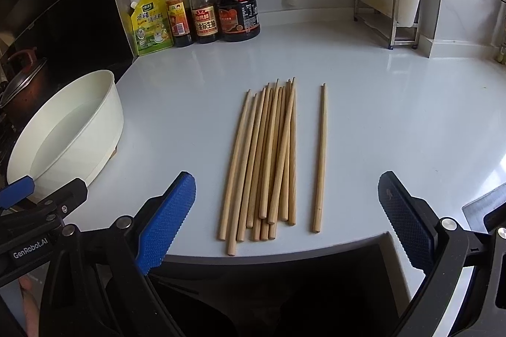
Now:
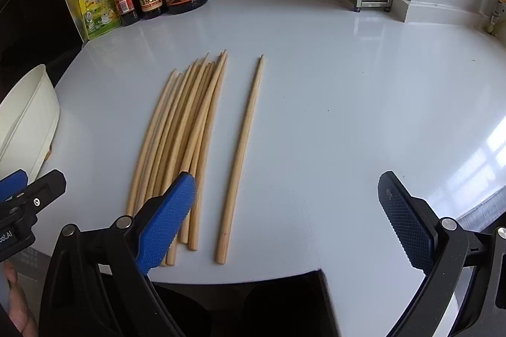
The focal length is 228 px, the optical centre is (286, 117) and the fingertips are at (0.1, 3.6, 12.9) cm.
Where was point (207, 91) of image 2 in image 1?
[286, 110]
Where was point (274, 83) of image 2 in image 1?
[337, 107]
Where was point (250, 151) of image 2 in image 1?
[324, 163]
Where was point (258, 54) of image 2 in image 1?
[319, 82]
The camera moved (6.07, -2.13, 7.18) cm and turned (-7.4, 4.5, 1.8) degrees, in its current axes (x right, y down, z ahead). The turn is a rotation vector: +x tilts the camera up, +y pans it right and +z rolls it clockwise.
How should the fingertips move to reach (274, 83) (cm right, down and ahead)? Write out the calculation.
In image 1: (337, 107)
Lens distortion: small
With the camera's turn undone = (337, 107) rotated by (7.4, -4.5, -1.8) degrees = (318, 76)
Parallax in x = 318 - 274 = 44 px
Pixels from centre = 318 - 286 = 32 px
Depth = (focal length * move right - pixels from centre * move ahead) / parallax = (228 * 6.07 - 32 * 7.18) / 44 = (1383.96 - 229.76) / 44 = 1154.2 / 44 = 26.2 cm
Right of the camera: about -1.5 cm
Down from the camera: about -3.8 cm
From the fingertips = (right, down, depth) - fingertips = (-1.5, -3.8, 26.2) - (0.1, 3.6, 12.9) = (-1.6, -7.4, 13.3) cm
Between the fingers? no
